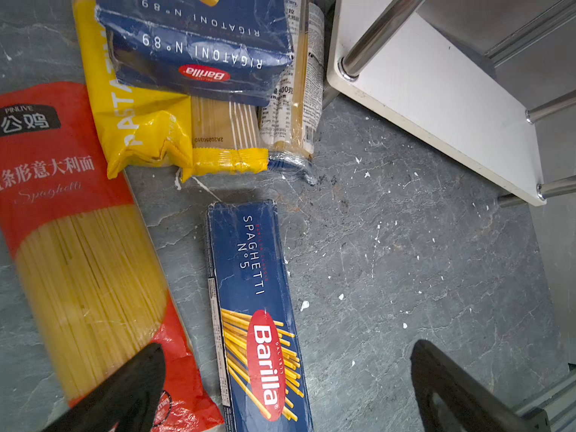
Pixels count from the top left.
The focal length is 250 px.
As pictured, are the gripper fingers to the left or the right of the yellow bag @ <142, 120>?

right

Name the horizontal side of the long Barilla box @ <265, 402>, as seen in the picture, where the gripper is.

right

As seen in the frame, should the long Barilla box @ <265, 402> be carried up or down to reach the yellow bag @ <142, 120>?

up

